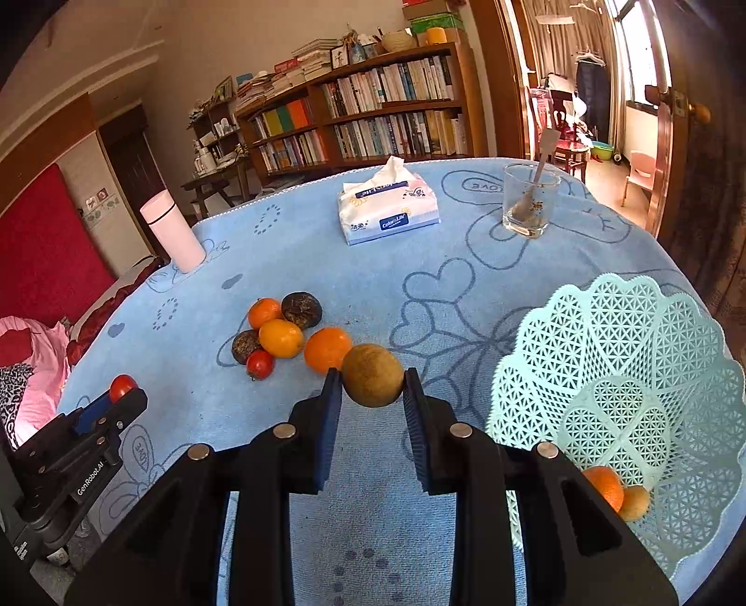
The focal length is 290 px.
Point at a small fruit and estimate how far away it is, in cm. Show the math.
Position in the image: (280, 337)
Opposite edges: (281, 319), (281, 357)
Span in pixels = 357 - 319 = 38 px
Physical span ~ 3.5 cm
Distance = focal length * physical span / span in pixels = 290 * 3.5 / 38 = 26.7 cm
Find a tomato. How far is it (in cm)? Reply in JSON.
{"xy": [260, 365], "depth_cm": 24.1}
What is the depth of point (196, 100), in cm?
203.8
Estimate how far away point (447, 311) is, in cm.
25.2
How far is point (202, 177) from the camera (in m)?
2.040
